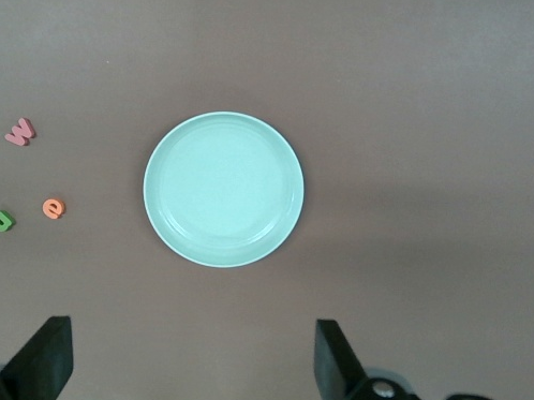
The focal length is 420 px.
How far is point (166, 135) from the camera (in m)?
0.50
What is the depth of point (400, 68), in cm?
50.2
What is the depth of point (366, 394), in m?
0.10
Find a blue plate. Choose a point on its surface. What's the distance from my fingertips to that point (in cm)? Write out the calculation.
Where the fingertips would meet: pixel (197, 328), depth ≈ 16.4 cm
Blue plate: pixel (223, 181), depth ≈ 53.1 cm
Forward = object depth - fingertip depth = 53.1 - 16.4 = 36.7 cm
Right of the fingertips ≈ 0.9 cm
Down from the fingertips ≈ -5.4 cm
Total distance = sqrt(forward^2 + right^2 + down^2) = sqrt(36.7^2 + 0.9^2 + (-5.4)^2) = 37.1 cm
